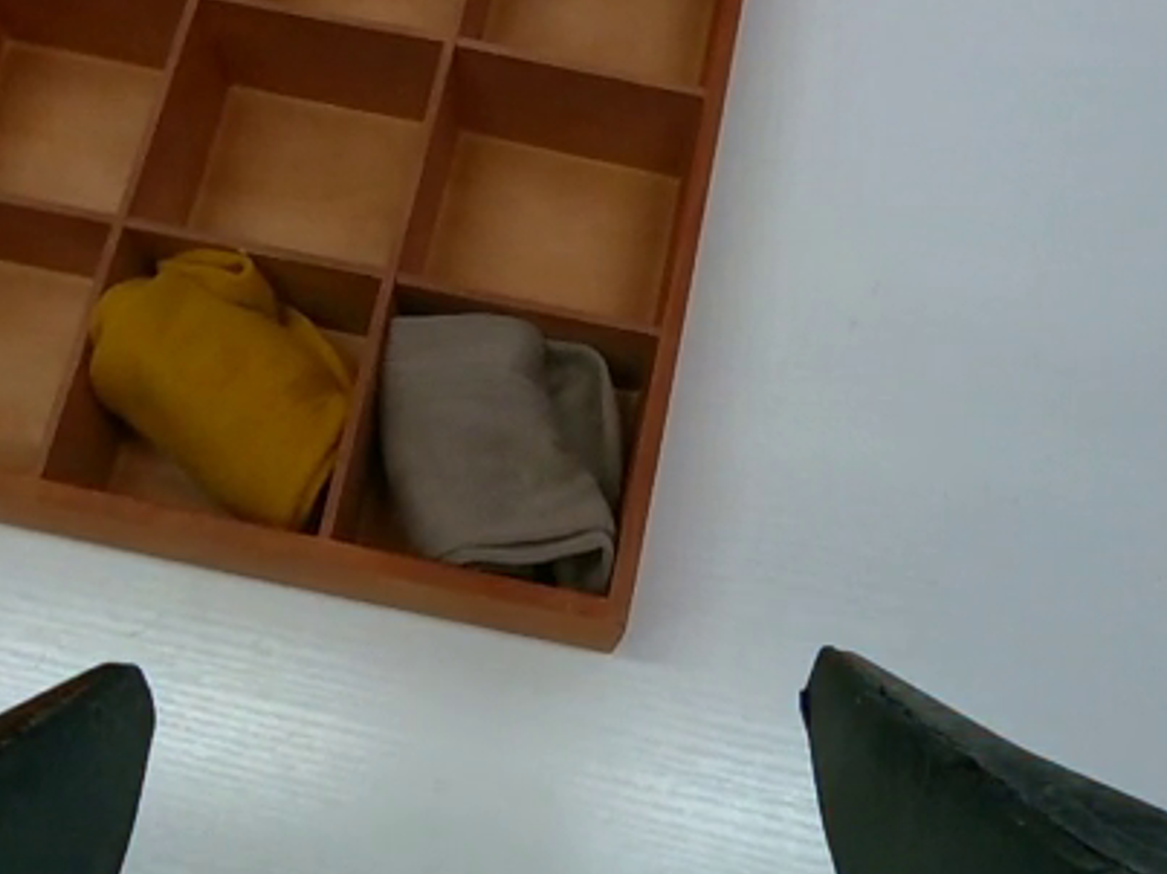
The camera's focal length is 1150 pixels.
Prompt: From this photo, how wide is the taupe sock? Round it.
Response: Around 7 centimeters.

